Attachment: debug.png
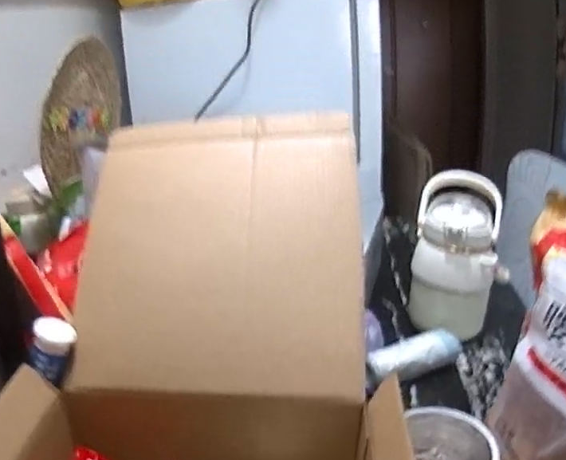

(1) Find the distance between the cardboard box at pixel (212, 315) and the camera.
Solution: 35.9cm
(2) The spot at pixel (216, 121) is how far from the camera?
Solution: 45.2cm
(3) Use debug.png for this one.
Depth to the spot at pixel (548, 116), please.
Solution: 270.1cm
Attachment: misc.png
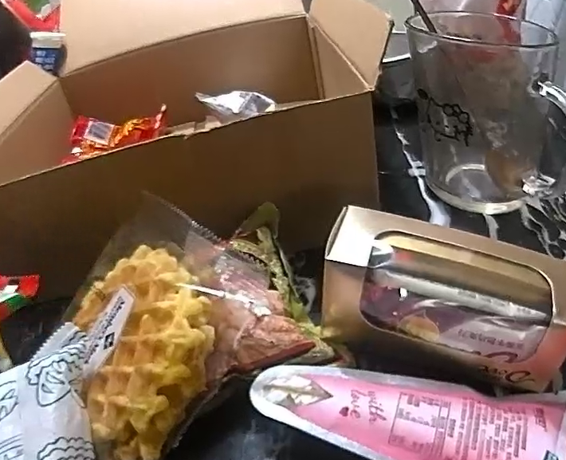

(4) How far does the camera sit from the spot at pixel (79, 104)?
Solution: 43.5cm
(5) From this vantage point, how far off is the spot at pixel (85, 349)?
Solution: 18.4cm
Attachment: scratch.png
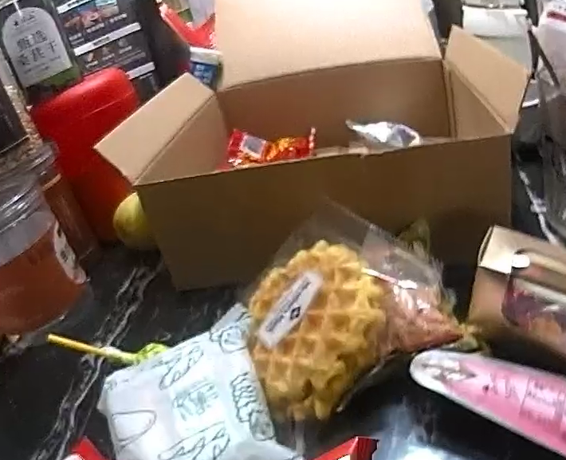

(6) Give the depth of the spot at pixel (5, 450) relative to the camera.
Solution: 24.3cm
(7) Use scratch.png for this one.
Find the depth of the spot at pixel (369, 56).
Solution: 47.2cm
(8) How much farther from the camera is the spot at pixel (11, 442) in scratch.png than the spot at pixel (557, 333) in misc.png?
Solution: 9.1cm
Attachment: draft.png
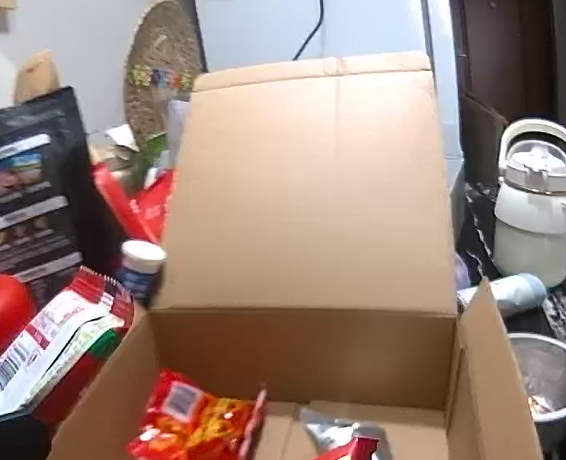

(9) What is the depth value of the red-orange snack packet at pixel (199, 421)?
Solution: 32.5cm
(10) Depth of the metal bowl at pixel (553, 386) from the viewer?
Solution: 33.1cm
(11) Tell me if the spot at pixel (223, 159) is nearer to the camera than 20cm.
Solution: no
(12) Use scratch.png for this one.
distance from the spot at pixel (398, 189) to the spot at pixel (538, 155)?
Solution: 24.6cm
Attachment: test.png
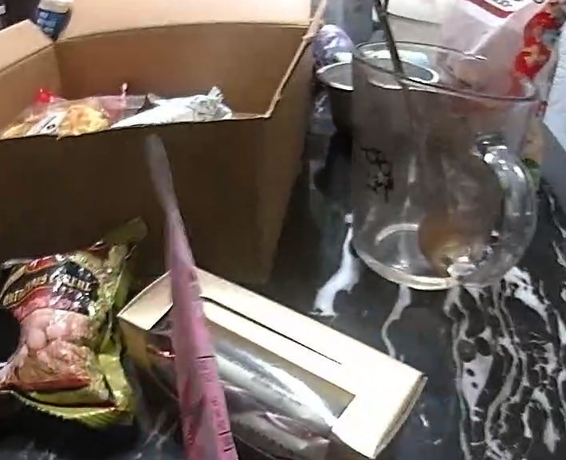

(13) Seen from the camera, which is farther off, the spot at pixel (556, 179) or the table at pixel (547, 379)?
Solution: the spot at pixel (556, 179)
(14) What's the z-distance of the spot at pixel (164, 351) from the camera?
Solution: 15.5cm
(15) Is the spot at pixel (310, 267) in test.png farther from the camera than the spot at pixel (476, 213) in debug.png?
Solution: no
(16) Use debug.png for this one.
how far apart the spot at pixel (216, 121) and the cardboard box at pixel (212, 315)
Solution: 19.1cm
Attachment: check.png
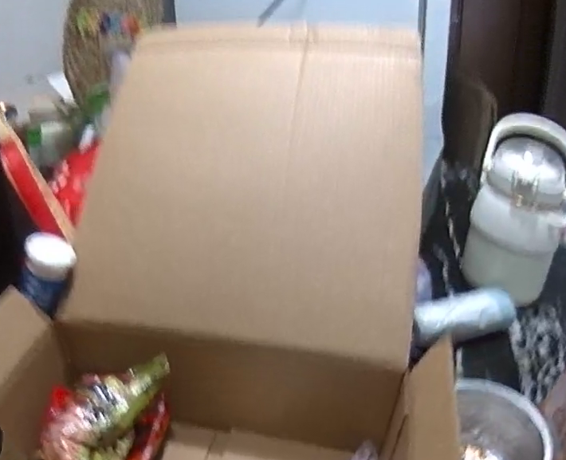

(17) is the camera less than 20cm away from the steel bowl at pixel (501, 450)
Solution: no
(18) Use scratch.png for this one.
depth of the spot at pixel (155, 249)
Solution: 40.6cm
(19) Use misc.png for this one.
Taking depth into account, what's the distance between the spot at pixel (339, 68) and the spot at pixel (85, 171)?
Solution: 17.4cm
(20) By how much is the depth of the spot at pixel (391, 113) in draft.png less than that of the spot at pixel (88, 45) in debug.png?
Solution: 18.2cm
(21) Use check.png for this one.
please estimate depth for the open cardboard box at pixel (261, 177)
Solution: 32.2cm
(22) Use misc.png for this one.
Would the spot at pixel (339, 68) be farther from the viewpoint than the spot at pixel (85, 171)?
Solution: yes
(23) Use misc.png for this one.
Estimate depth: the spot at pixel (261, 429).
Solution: 18.4cm
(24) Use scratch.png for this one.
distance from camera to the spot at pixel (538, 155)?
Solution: 43.4cm
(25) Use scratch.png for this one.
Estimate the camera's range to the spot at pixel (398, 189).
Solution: 27.9cm
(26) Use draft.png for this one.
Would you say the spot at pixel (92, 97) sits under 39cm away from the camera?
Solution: no
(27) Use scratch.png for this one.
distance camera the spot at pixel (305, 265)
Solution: 24.9cm
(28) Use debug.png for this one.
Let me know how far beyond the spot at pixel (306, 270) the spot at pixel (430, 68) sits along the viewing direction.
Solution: 313.9cm
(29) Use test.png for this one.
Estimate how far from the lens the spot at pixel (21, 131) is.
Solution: 32.1cm
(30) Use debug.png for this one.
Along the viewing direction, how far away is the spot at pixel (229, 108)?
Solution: 96.3cm
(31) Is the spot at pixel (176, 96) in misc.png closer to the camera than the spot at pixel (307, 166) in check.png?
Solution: no
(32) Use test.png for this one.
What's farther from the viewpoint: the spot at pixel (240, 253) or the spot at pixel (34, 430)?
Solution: the spot at pixel (240, 253)
